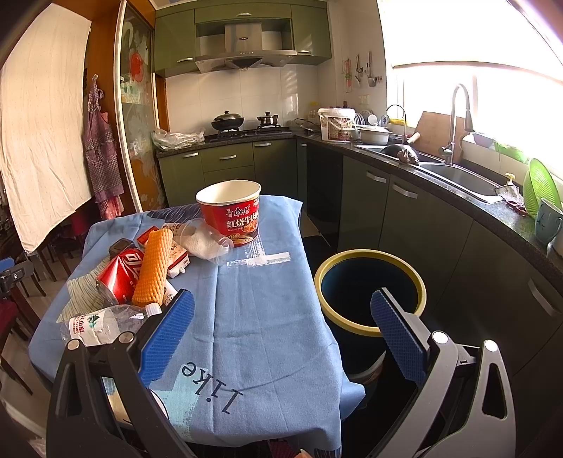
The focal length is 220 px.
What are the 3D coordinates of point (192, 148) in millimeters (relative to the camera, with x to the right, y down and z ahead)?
(-761, -729, 1696)

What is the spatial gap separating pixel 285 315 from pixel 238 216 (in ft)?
0.68

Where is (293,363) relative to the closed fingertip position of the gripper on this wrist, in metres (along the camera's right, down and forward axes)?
(0.015, 0.119, 0.096)

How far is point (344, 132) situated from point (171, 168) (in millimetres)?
1462

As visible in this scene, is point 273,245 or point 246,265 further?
point 273,245

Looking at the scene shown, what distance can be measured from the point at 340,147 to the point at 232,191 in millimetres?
835

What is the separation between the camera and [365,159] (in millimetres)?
897

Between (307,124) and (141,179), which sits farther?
(307,124)

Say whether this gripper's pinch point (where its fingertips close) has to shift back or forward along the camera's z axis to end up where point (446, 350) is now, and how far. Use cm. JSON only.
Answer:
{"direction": "back", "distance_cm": 7.6}

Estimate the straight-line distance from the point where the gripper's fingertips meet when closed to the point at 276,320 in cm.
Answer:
17.8

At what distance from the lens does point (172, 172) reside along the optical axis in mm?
1749

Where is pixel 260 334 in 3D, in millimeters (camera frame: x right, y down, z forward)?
(-25, 134, 265)

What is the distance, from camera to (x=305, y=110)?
2192 millimetres

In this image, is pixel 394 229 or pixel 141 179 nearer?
pixel 394 229

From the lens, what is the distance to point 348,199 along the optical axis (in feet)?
3.76

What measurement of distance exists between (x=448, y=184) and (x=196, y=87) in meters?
2.39

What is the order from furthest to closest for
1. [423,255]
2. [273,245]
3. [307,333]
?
[423,255] > [273,245] > [307,333]

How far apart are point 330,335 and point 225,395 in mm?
155

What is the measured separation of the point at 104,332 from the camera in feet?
0.64

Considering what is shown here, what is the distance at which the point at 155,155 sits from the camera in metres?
1.67

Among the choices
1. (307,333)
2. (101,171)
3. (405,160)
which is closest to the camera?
(307,333)

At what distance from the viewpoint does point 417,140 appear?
1025 millimetres

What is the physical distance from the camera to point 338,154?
1.14m

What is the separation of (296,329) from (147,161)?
1.80m

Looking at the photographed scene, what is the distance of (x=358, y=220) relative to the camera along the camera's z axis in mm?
1074

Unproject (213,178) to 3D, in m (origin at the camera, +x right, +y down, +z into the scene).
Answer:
(-0.601, -0.485, 1.867)

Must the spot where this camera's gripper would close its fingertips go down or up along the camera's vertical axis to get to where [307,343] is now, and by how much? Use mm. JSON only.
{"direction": "down", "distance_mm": 103}
